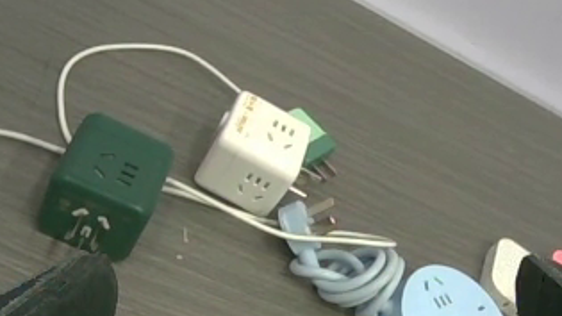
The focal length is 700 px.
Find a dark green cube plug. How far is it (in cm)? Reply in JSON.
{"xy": [104, 190], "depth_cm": 37.7}
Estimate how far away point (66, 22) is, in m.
0.513
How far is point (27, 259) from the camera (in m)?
0.392
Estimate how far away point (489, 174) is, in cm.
66.6
